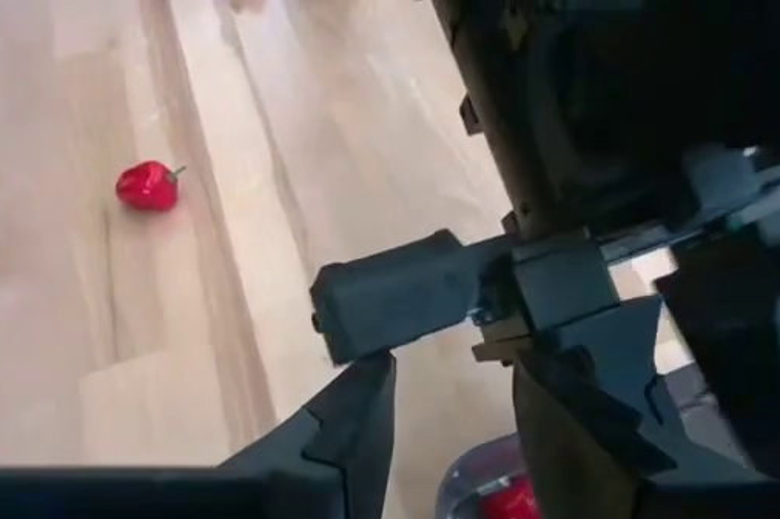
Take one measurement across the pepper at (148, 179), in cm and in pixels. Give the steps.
Physical size ≈ 3.1 cm
Edges: (143, 208), (153, 160)
Size in the image = √((153 − 143)² + (208 − 160)²) = 49 px
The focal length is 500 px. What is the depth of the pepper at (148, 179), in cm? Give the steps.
Depth = focal length × physical size ÷ size in the image = 500 × 3.1 ÷ 49 = 31.6 cm
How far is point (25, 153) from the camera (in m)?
0.344
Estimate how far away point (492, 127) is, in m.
0.141
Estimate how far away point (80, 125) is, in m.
0.360
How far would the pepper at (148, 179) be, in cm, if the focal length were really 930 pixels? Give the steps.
Depth = focal length × physical size ÷ size in the image = 930 × 3.1 ÷ 49 = 58.8 cm
